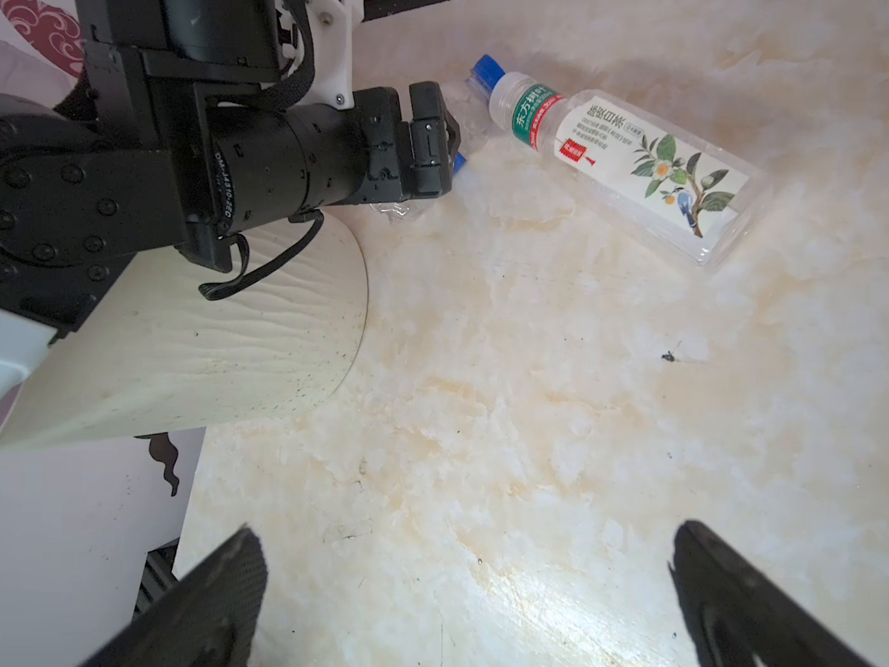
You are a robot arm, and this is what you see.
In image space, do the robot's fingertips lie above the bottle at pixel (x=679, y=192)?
No.
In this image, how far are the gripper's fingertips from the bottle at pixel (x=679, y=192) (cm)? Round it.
Something like 22 cm.
